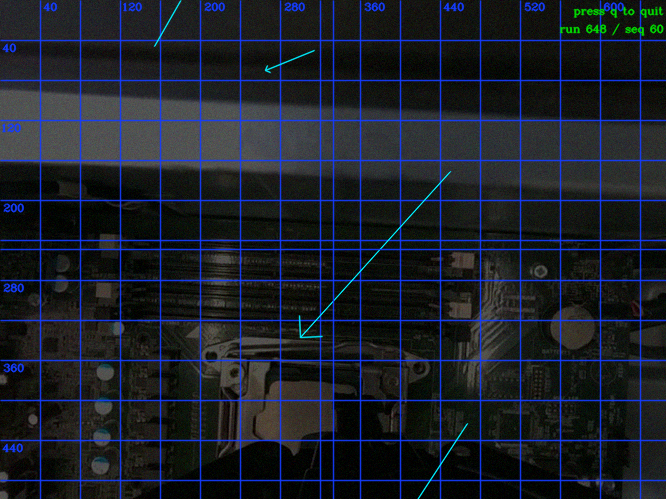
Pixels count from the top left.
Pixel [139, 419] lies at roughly 18.9 centimetres from the camera.
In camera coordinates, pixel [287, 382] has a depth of 18.2 centimetres.
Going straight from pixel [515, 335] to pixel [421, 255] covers 5.7 centimetres.
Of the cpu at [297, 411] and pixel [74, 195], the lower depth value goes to pixel [74, 195].
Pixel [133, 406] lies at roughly 18.9 centimetres from the camera.
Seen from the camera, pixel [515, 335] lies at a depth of 18.9 centimetres.
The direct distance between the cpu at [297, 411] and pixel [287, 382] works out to 1.4 centimetres.
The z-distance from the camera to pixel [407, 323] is 18.7 centimetres.
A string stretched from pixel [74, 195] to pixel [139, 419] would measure 10.6 centimetres.
